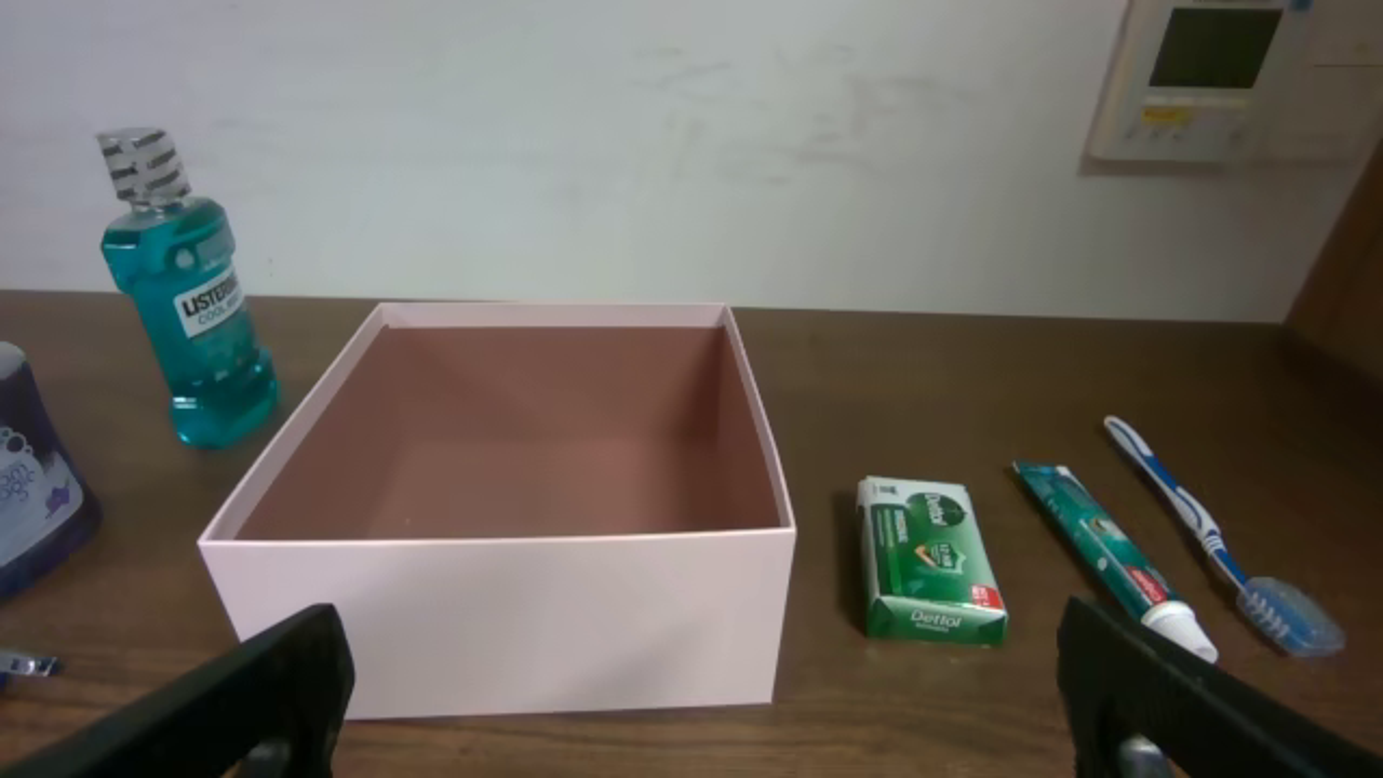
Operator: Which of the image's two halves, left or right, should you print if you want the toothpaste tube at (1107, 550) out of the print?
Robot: left
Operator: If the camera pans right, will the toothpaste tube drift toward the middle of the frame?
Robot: yes
